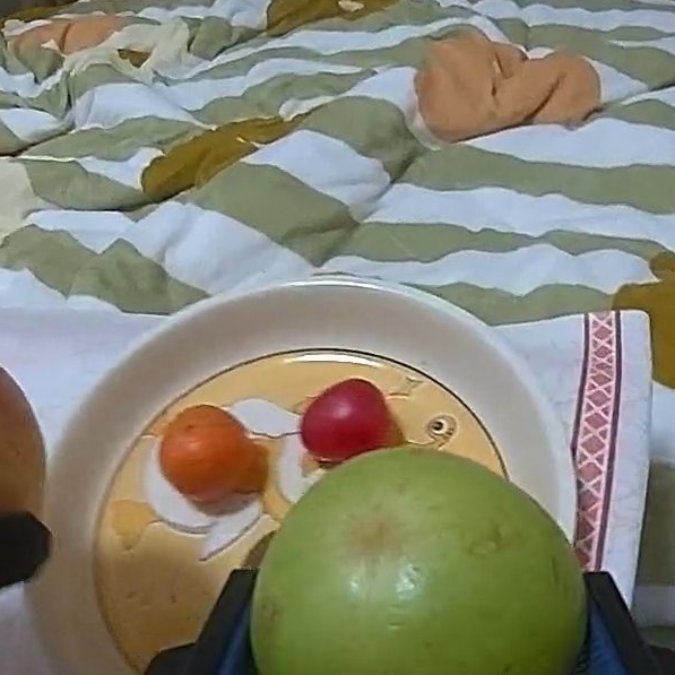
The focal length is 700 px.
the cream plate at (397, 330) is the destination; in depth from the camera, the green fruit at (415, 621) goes farther
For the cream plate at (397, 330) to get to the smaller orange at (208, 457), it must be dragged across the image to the left.
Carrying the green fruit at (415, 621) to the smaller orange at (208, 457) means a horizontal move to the left in the frame.
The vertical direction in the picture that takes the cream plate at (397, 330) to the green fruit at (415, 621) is down.
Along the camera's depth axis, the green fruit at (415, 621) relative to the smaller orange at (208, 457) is closer.
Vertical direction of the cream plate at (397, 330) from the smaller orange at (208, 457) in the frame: up
